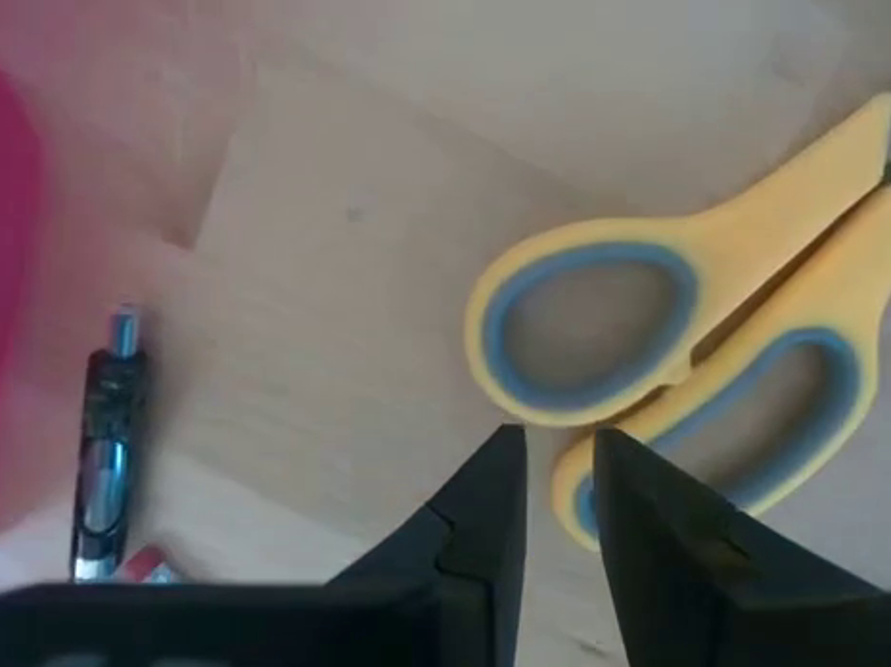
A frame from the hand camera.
Tell me the sideways offset of the black pen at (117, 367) relative to the end effector. (Unit: centimeters) No need to be exact. Format: JSON Count left as positive.

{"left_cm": 9}

Hey, is the yellow-handled scissors within 19cm of your fingertips right now? Format: JSON

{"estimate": true}

After going 1cm forward, am I still short of the black pen? Format: JSON

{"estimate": true}

